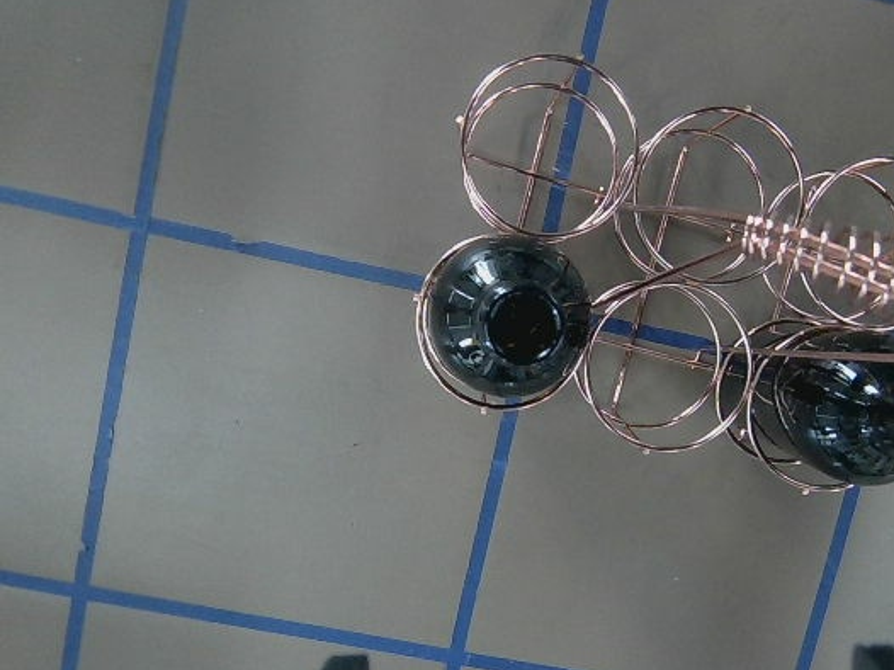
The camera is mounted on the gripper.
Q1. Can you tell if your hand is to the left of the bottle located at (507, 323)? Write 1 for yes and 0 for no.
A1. 0

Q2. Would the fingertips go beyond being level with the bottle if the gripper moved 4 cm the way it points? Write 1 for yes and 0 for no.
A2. 0

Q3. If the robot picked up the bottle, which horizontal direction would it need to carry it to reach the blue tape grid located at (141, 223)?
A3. Left

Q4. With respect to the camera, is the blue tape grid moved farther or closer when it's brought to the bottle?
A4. Closer

